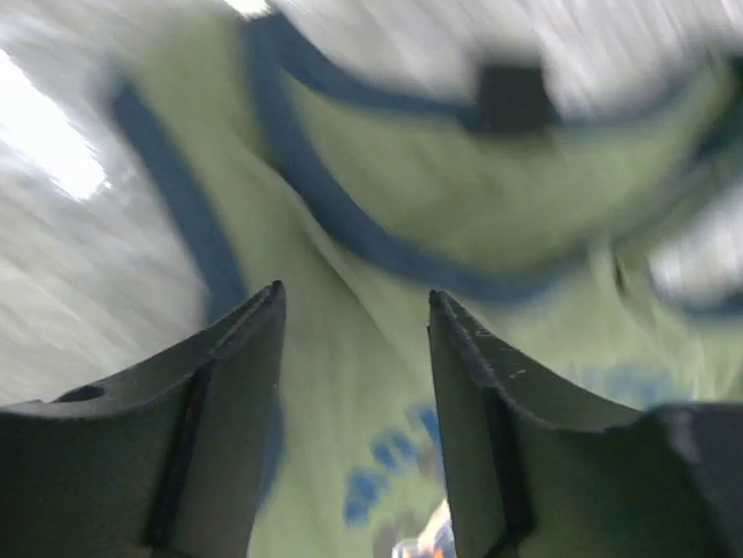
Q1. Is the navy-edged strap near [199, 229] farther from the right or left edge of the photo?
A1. right

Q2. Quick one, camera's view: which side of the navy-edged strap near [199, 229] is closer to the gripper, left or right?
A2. right

